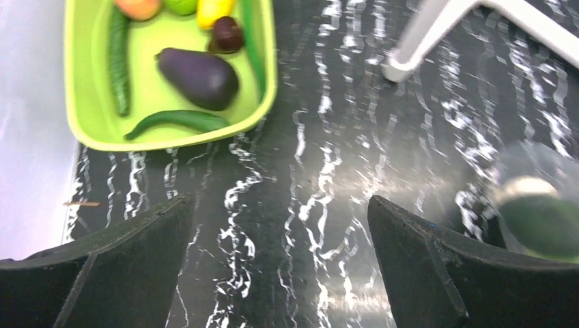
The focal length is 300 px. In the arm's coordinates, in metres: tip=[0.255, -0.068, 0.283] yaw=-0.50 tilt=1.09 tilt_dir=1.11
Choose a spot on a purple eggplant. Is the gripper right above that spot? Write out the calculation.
Purple eggplant: at (201, 75)
Where the gripper would land: (296, 220)
Offset right in the image ≈ -0.120 m
Offset up in the image ≈ 0.183 m
Image right, in the arm's axes = (cos(yaw), sin(yaw)) = (cos(-0.50), sin(-0.50)) = (0.878, -0.479)
Image up, in the arm's axes = (-sin(yaw), cos(yaw)) = (0.479, 0.878)
Move = offset right × image right + offset up × image up = -0.120 × (0.878, -0.479) + 0.183 × (0.479, 0.878) = (-0.018, 0.218) m
New position = tip + move = (0.255, -0.068) + (-0.018, 0.218) = (0.237, 0.150) m
Distance to move = √((-0.018)² + 0.218²) = 0.219 m
Lined up (within 0.02 m)? 0.219 ≥ 0.02, so no
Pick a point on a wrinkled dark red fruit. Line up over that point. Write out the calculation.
Wrinkled dark red fruit: at (226, 44)
Where the gripper would land: (296, 220)
Offset right in the image ≈ -0.100 m
Offset up in the image ≈ 0.251 m
Image right, in the arm's axes = (cos(yaw), sin(yaw)) = (cos(-0.50), sin(-0.50)) = (0.878, -0.479)
Image up, in the arm's axes = (-sin(yaw), cos(yaw)) = (0.479, 0.878)
Move = offset right × image right + offset up × image up = -0.100 × (0.878, -0.479) + 0.251 × (0.479, 0.878) = (0.032, 0.268) m
New position = tip + move = (0.255, -0.068) + (0.032, 0.268) = (0.287, 0.200) m
Distance to move = √(0.032² + 0.268²) = 0.270 m
Lined up to begin with (within 0.02 m)? 0.270 ≥ 0.02, so no
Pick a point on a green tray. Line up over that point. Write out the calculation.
Green tray: at (99, 129)
Where the gripper would land: (296, 220)
Offset right in the image ≈ -0.273 m
Offset up in the image ≈ 0.122 m
Image right, in the arm's axes = (cos(yaw), sin(yaw)) = (cos(-0.50), sin(-0.50)) = (0.878, -0.479)
Image up, in the arm's axes = (-sin(yaw), cos(yaw)) = (0.479, 0.878)
Move = offset right × image right + offset up × image up = -0.273 × (0.878, -0.479) + 0.122 × (0.479, 0.878) = (-0.181, 0.238) m
New position = tip + move = (0.255, -0.068) + (-0.181, 0.238) = (0.074, 0.170) m
Distance to move = √((-0.181)² + 0.238²) = 0.299 m
Lined up to begin with (within 0.02 m)? 0.299 ≥ 0.02, so no
